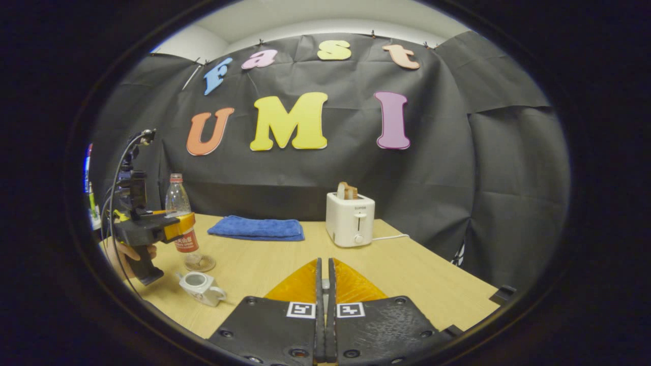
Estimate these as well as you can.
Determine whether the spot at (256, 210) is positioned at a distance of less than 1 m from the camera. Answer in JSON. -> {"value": true}
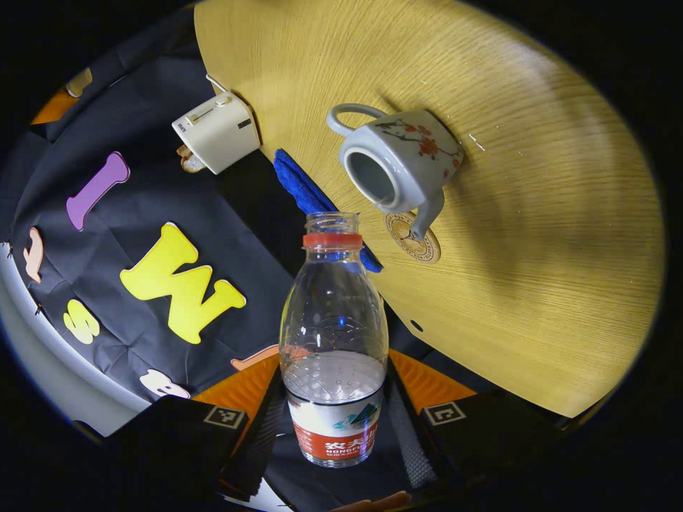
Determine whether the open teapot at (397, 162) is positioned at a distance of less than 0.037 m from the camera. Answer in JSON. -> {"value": false}
